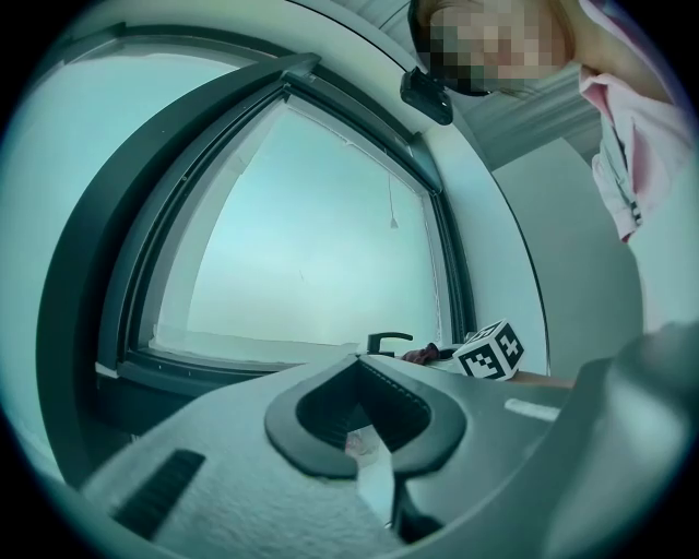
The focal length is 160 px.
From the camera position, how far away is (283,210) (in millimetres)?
319

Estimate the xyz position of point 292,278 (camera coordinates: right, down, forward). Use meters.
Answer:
(-0.113, 0.005, 0.297)

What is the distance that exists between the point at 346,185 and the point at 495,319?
2.319ft

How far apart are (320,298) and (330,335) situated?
2.98 inches

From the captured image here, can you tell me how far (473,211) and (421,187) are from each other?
274 mm

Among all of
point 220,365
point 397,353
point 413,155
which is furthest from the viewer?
point 413,155

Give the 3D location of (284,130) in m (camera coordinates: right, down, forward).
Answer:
(-0.199, -0.426, 0.368)

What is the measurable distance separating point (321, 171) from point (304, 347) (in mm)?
441

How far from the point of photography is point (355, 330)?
0.349m

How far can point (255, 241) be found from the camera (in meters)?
0.271

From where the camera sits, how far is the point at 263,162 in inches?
12.27

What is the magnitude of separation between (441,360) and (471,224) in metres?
0.663

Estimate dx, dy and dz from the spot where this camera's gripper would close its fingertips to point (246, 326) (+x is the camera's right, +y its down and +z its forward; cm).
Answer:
(-17.7, 2.7, 12.0)

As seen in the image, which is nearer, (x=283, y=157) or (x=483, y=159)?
(x=283, y=157)

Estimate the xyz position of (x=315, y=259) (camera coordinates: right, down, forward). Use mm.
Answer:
(-78, -36, 336)

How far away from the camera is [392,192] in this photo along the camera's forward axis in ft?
2.017

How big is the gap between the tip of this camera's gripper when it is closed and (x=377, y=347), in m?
0.244

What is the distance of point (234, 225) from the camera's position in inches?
9.95

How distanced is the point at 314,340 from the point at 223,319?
6.22 inches

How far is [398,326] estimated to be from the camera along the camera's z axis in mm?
433

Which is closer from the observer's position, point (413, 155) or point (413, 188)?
point (413, 188)

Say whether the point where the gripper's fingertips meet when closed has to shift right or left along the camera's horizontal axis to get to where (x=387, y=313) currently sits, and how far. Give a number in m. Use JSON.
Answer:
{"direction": "right", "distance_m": 0.081}

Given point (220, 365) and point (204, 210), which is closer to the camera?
point (220, 365)

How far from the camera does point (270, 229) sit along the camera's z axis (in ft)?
0.961

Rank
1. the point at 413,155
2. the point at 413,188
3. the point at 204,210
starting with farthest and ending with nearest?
the point at 413,155, the point at 413,188, the point at 204,210

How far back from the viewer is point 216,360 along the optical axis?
184 millimetres

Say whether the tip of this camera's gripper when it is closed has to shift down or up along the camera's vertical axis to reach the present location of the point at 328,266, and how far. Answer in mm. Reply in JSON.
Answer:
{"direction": "up", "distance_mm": 74}
